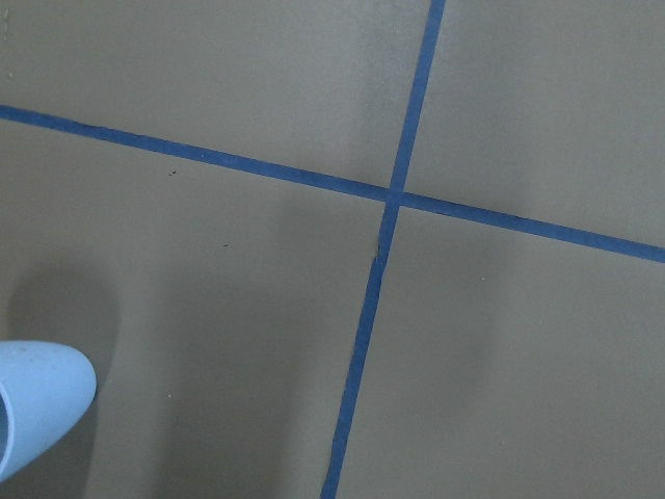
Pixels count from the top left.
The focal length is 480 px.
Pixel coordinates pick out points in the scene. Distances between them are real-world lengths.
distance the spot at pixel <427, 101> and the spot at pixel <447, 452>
about 246 millimeters

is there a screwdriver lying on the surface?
No, there's no screwdriver in view.

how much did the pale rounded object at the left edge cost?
Can't tell from the photo.

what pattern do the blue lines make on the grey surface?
They cross each other, splitting the surface into four sections.

